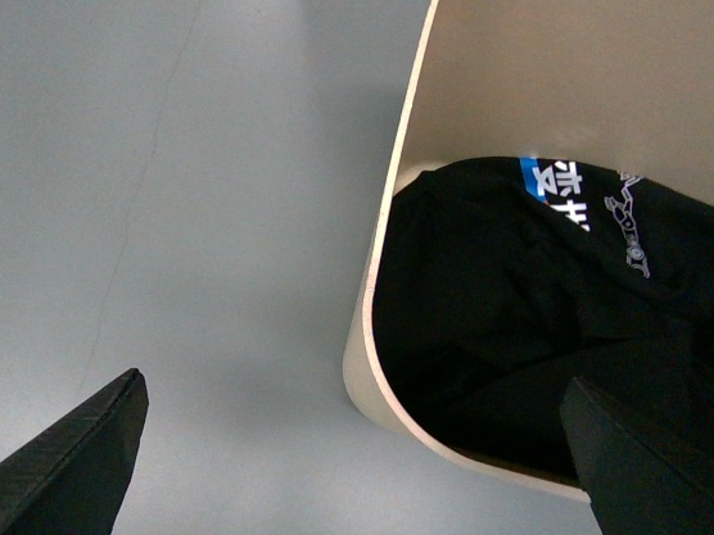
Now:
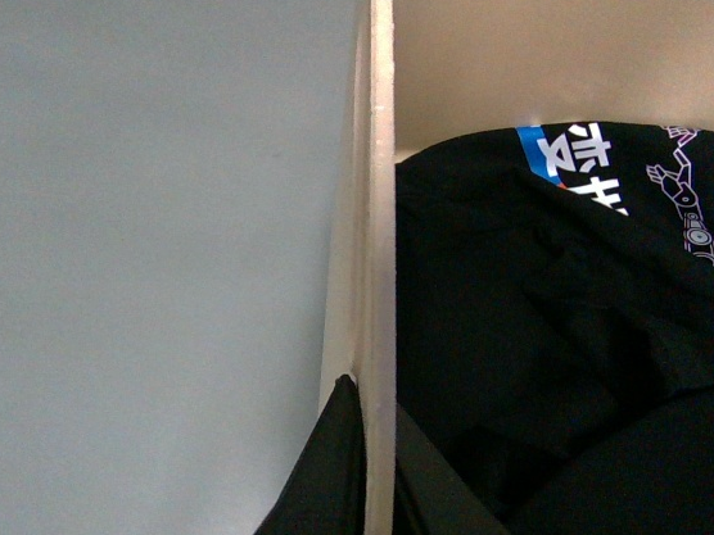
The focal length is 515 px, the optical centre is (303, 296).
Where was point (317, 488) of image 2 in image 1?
on the gripper
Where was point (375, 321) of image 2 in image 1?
moved
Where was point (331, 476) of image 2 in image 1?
on the gripper
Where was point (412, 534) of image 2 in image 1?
on the gripper
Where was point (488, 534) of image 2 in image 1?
on the gripper
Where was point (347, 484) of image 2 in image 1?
on the gripper
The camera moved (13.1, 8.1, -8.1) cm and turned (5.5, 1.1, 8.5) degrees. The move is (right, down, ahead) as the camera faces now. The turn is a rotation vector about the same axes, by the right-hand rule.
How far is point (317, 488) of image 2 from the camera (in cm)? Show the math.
In image 1: it moves with the camera, so can't triangulate
Depth ≈ 6.9 cm
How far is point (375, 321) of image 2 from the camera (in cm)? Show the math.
In image 1: it moved, so can't triangulate
Depth ≈ 7.5 cm
